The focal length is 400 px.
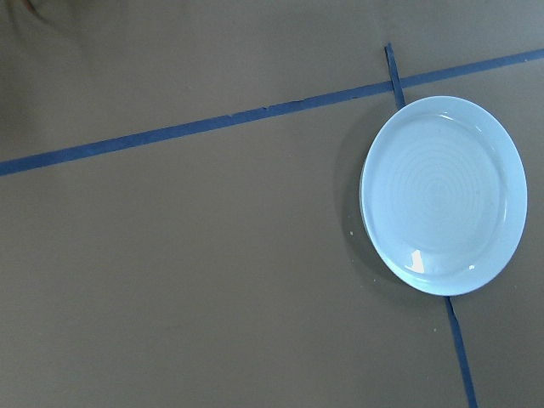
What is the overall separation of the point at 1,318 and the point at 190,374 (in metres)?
0.14

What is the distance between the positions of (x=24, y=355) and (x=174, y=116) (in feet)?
0.69

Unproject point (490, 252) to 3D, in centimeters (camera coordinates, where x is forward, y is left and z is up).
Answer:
(39.9, -22.1, -4.7)

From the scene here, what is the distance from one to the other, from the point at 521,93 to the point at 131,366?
46.9cm

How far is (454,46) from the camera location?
40.2cm

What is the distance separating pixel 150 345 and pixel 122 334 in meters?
0.02

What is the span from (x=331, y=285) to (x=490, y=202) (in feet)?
0.63

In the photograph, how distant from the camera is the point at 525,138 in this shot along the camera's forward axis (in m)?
0.43

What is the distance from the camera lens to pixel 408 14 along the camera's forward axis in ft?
1.27

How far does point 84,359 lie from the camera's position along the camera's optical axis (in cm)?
29.8

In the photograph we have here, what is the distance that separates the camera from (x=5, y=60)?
287 millimetres

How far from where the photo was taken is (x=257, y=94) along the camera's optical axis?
340 millimetres

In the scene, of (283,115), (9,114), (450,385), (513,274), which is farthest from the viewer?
(513,274)

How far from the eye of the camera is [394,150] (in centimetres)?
37.2

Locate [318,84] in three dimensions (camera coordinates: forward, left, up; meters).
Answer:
(0.357, -0.041, 0.110)

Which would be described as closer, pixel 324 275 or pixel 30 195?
pixel 30 195

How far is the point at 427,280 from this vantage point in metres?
0.38

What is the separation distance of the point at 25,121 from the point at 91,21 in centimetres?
9.1

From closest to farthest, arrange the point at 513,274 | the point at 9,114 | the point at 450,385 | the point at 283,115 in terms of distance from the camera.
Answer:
the point at 9,114 < the point at 283,115 < the point at 450,385 < the point at 513,274

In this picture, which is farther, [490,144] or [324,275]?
[490,144]

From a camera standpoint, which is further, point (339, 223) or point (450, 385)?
point (450, 385)

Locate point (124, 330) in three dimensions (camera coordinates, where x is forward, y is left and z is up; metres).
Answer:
(0.307, 0.115, -0.096)

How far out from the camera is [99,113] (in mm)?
304
